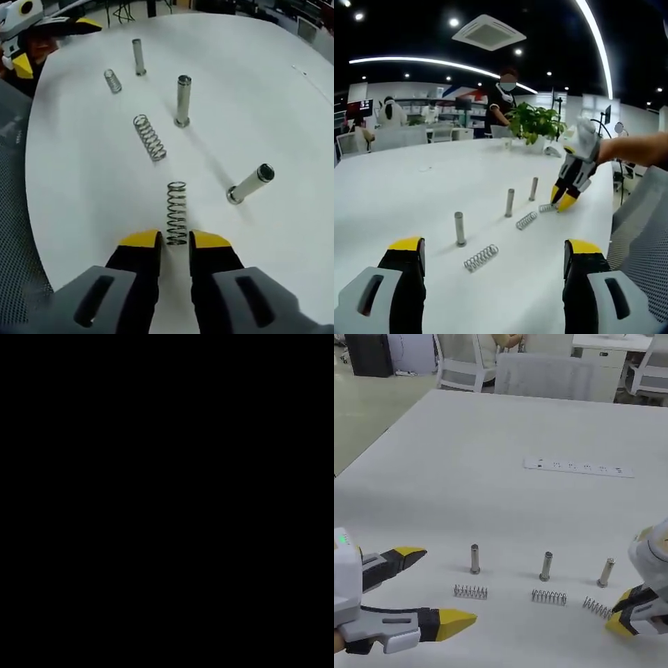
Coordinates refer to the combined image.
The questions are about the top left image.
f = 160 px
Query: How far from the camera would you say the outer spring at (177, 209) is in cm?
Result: 13.1
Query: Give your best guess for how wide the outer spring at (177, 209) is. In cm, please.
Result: 1.6
